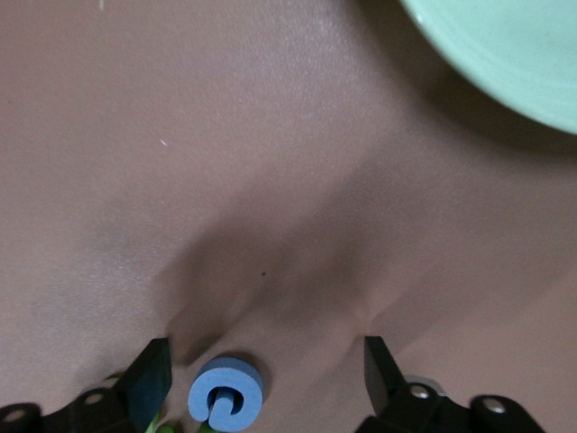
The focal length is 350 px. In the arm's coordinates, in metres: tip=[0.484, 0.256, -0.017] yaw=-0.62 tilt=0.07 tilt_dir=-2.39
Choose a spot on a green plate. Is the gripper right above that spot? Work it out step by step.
Green plate: at (514, 47)
Spot straight below the gripper: (267, 345)
Offset right in the picture ≈ 0.090 m
Offset up in the picture ≈ 0.125 m
Picture right, in the arm's axes = (cos(yaw), sin(yaw)) = (cos(-0.62), sin(-0.62)) = (0.814, -0.581)
Picture up, in the arm's axes = (-sin(yaw), cos(yaw)) = (0.581, 0.814)
Move = offset right * picture right + offset up * picture up = 0.090 * (0.814, -0.581) + 0.125 * (0.581, 0.814) = (0.146, 0.049) m
New position = tip + move = (0.484, 0.256) + (0.146, 0.049) = (0.630, 0.305) m
Length of the move = sqrt(0.146^2 + 0.049^2) = 0.154 m
Lined up (within 0.02 m)? 0.154 >= 0.02, so no
